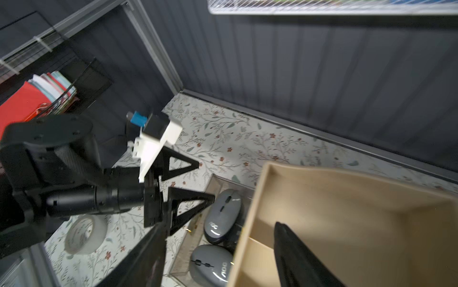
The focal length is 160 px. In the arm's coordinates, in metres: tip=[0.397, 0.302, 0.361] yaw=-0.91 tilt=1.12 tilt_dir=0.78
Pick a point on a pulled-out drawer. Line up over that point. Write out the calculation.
Pulled-out drawer: pixel (184, 251)
Where the gripper would land: (244, 249)
Gap right in the picture ≈ -0.132 m
Gap up in the picture ≈ 0.009 m
Picture right, in the arm's axes = (cos(yaw), sin(yaw)) = (cos(-0.91), sin(-0.91)) = (0.614, -0.790)
Picture up, in the arm's axes = (-sin(yaw), cos(yaw)) = (0.790, 0.614)
Move = gap right · picture right + gap up · picture up = -0.132 · (0.614, -0.790) + 0.009 · (0.790, 0.614) = (-0.074, 0.110) m
New position = tip + move = (0.397, 0.302) + (-0.074, 0.110) = (0.323, 0.412) m
Length of the move = √((-0.074)² + 0.110²) = 0.133 m
Lined up before moving (within 0.02 m)? 0.133 ≥ 0.02, so no
